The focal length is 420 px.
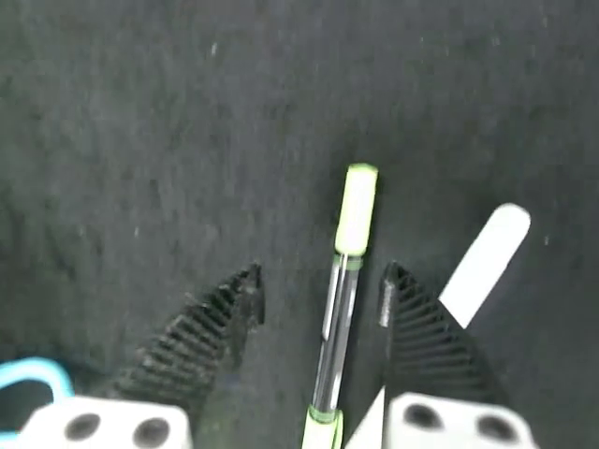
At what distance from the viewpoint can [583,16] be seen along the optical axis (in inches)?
4.54

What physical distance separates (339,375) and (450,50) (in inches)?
4.66

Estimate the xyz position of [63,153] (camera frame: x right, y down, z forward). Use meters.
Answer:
(-0.074, -0.021, 0.137)

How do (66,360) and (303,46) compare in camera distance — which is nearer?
(303,46)

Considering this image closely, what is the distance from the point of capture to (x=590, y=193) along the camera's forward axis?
135mm

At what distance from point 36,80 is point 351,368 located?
14.6 centimetres

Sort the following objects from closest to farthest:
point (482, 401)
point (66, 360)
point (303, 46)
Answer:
1. point (482, 401)
2. point (303, 46)
3. point (66, 360)

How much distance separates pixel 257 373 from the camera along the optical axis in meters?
0.170

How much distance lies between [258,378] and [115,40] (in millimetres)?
130

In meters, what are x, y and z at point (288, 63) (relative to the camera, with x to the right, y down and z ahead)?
(-0.002, -0.045, 0.124)

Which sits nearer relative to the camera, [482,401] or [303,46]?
[482,401]

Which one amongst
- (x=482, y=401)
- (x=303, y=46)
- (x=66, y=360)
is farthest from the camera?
(x=66, y=360)

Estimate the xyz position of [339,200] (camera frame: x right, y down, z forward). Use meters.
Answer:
(0.015, -0.006, 0.140)

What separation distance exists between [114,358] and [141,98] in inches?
4.10

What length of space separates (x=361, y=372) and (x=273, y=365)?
1.37 inches

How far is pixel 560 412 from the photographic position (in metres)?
0.172

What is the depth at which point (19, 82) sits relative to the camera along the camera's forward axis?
12.8 centimetres

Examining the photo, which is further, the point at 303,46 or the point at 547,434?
the point at 547,434

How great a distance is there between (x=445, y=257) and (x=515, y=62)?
0.210ft

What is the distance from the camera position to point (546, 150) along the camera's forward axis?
5.14 inches

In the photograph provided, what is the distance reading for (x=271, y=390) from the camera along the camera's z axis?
6.81 inches

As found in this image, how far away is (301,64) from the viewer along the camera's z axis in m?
0.124

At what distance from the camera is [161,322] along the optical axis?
0.532ft
